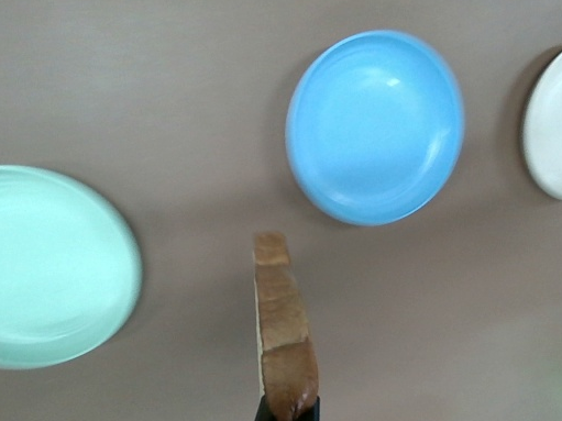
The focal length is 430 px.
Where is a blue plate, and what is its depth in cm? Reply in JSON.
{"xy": [374, 128], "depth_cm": 46.9}
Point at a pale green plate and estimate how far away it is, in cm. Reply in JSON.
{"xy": [52, 262], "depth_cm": 41.9}
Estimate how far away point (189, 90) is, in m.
0.413
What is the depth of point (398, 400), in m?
0.609
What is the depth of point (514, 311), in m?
0.620
